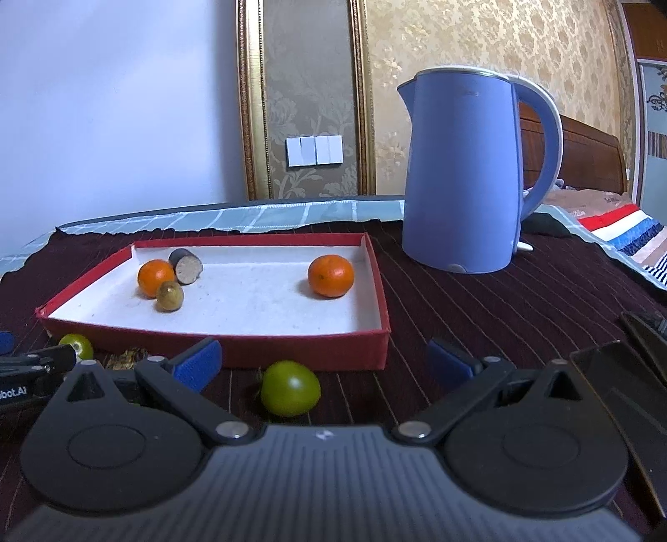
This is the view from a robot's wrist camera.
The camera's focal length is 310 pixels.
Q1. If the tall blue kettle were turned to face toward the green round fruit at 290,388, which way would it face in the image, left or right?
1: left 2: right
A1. 1: left

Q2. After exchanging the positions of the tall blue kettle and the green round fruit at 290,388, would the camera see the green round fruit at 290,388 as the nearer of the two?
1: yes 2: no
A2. 2: no

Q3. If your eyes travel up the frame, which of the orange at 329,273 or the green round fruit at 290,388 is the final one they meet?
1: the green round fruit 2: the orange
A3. 2: the orange

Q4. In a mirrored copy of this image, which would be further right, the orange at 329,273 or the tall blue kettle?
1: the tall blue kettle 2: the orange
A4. 2: the orange

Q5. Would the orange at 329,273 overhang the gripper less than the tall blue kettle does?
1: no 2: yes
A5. 2: yes

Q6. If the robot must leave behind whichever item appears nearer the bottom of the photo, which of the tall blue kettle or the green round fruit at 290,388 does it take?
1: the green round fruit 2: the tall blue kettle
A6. 2: the tall blue kettle

